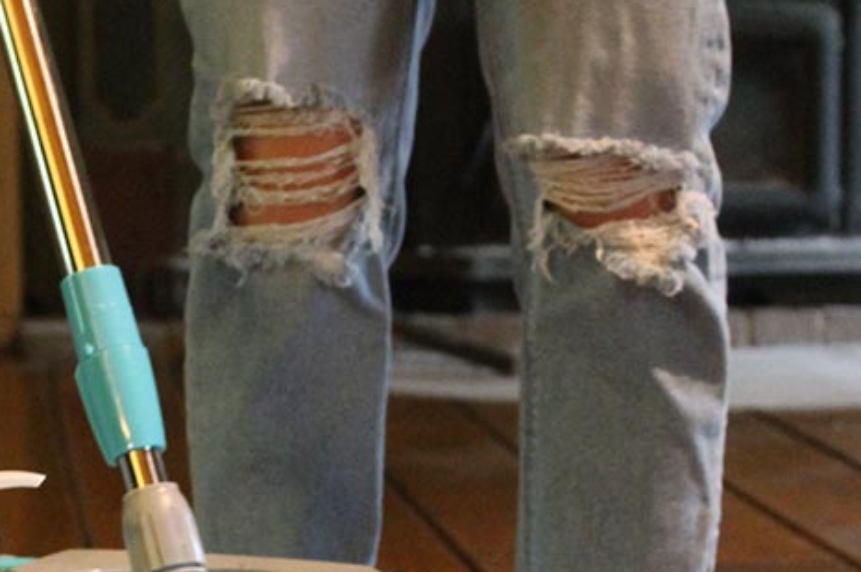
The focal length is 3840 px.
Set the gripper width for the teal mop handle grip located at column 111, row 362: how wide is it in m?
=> 0.03 m
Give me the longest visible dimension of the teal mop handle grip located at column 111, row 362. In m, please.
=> 0.09 m
